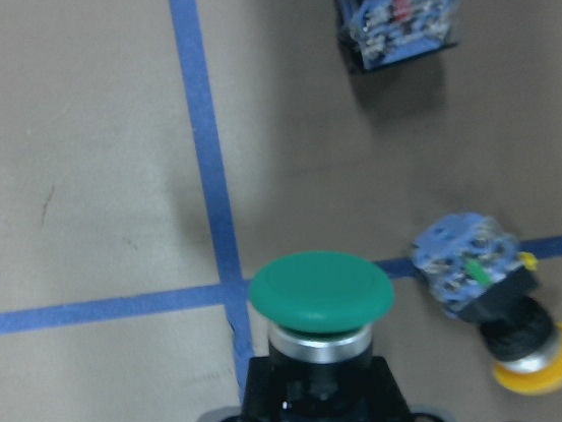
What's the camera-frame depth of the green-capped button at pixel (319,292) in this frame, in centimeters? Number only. 14.7
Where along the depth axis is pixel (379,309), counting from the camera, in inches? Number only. 5.7
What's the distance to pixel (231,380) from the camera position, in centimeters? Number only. 22.0
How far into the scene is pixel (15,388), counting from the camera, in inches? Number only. 8.4
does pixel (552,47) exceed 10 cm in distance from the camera yes
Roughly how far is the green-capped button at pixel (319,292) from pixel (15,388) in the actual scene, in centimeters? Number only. 16.0
